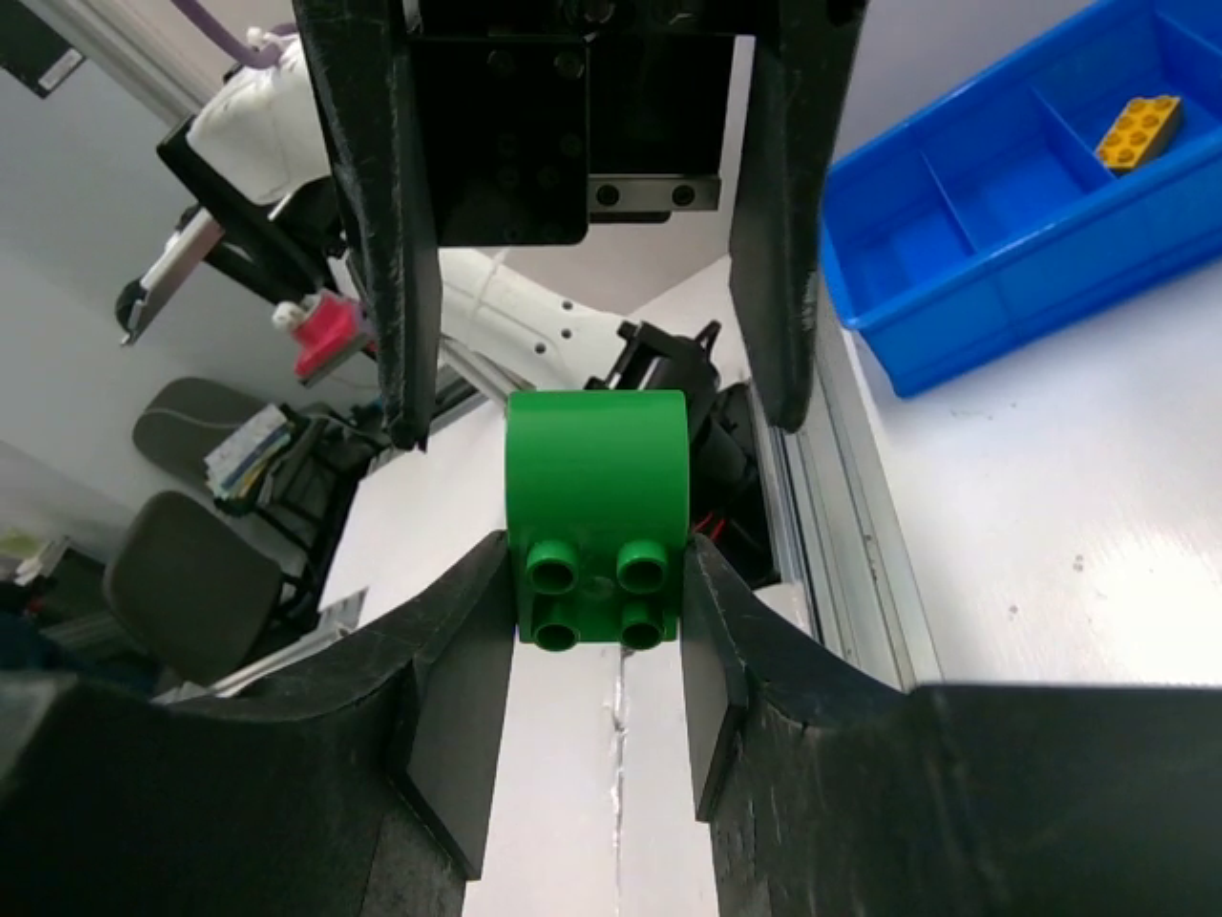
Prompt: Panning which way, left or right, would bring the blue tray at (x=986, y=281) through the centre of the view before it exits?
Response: right

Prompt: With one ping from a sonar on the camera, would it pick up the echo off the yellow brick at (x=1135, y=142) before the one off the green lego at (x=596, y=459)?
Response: no

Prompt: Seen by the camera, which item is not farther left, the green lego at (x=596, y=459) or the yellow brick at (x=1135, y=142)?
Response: the yellow brick

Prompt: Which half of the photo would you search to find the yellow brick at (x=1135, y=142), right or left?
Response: right

